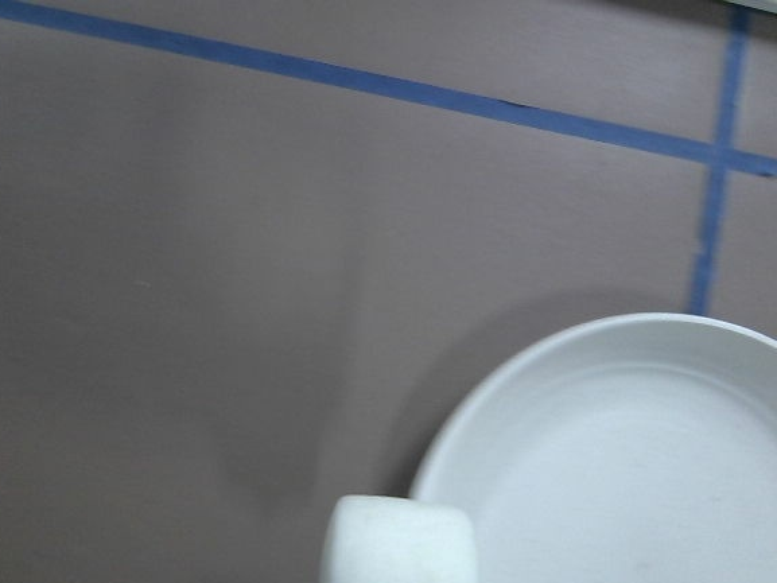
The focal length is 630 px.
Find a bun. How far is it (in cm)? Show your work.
Location: (401, 574)
Edge pixels: (321, 570), (477, 570)
Apparent size = 477 − 321 = 156 px
Actual size ≈ 3.5 cm
Depth = focal length × actual size ÷ apparent size = 630 × 3.5 ÷ 156 = 14.1 cm
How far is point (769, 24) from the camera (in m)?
0.29
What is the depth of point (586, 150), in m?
0.28
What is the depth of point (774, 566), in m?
0.26
